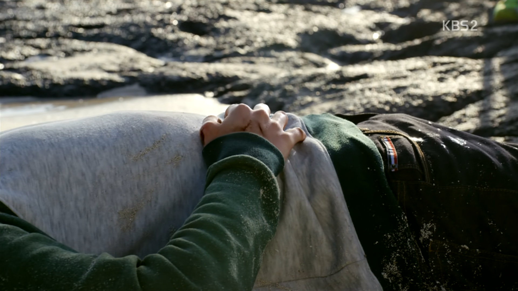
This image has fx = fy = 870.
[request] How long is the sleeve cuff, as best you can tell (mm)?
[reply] 85 millimetres
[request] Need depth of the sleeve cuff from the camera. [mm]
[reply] 925 millimetres
